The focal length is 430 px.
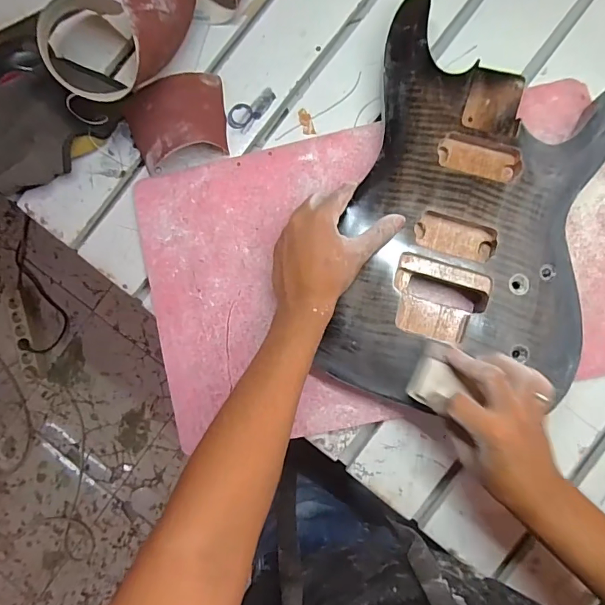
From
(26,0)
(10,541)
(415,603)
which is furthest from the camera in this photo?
(10,541)

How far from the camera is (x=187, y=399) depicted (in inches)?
19.91

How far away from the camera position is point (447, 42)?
51.6 cm

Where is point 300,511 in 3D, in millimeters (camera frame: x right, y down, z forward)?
(-2, 273, 563)

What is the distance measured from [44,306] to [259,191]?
3.786ft

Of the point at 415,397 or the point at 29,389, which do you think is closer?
the point at 415,397

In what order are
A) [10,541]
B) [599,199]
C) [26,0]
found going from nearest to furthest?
[599,199] < [26,0] < [10,541]

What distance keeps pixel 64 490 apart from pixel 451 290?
4.446 ft

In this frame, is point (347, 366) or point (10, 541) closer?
point (347, 366)

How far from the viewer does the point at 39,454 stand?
1345mm

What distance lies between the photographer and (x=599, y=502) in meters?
0.474

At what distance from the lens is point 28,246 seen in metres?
1.405

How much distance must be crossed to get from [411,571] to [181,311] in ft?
1.194

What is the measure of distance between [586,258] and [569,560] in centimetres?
30.9

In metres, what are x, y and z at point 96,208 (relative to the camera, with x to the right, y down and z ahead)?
(-0.254, -0.116, 0.534)

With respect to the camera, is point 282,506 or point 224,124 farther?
point 282,506

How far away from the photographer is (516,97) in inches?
18.53

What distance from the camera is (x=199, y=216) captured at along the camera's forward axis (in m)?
0.515

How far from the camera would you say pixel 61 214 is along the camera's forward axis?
53.4 cm

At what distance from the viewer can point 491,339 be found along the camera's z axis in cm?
44.4

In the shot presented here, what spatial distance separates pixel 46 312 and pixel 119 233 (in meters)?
1.018

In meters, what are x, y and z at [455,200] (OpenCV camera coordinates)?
(0.159, -0.106, 0.451)

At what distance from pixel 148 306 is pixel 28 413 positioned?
110.3cm
